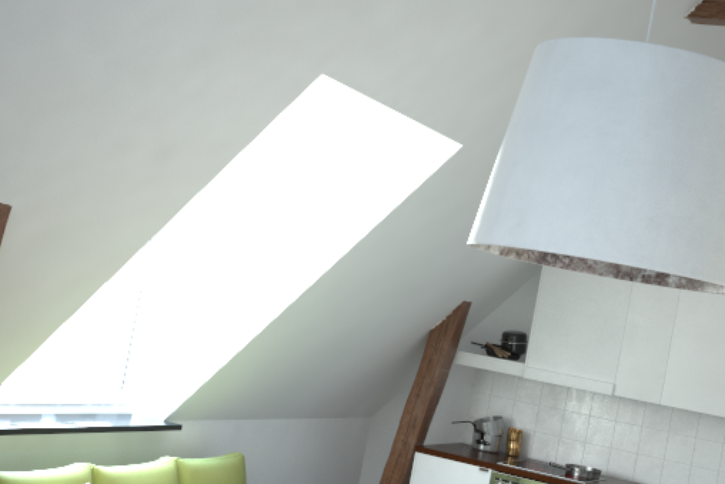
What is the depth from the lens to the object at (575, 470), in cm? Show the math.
Edge pixels: (549, 464), (601, 475)
Physical span across the line of sight ~ 33.6 cm
Span in pixels = sqrt((601 - 549)**2 + (475 - 464)**2) = 53 px
Focal length ~ 1270 px
Depth = focal length * physical span / span in pixels = 1270 * 33.6 / 53 = 805.1 cm
